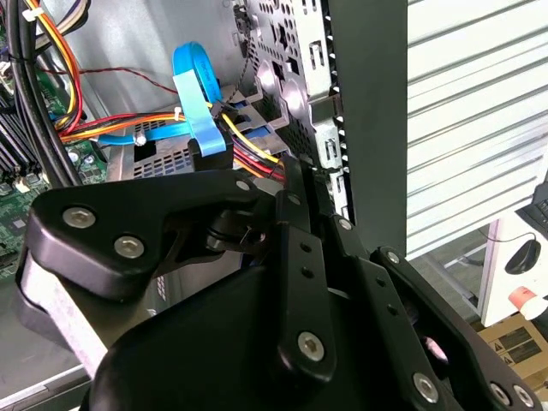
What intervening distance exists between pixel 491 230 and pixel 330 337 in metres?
0.882

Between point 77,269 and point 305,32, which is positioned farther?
point 305,32

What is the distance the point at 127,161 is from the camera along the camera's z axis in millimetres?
224

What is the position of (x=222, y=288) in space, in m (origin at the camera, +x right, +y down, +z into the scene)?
(-0.012, 0.019, 0.077)

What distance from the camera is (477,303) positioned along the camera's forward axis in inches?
39.68

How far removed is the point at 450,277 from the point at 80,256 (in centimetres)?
126.2

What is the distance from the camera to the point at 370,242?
0.703 feet

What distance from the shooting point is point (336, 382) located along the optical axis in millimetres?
66

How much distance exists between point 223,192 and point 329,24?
85mm

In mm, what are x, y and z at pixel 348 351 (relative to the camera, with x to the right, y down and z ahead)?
(17, 33, 74)

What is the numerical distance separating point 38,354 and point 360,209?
23.1 centimetres

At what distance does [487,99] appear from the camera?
0.418 meters

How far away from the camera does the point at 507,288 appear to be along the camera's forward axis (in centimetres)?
92.7

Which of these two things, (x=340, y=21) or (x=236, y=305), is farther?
(x=340, y=21)

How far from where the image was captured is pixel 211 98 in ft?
0.639

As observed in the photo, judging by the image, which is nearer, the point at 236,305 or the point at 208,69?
the point at 236,305

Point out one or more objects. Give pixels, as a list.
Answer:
- perforated cage wall (291, 60)

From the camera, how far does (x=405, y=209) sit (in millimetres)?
207
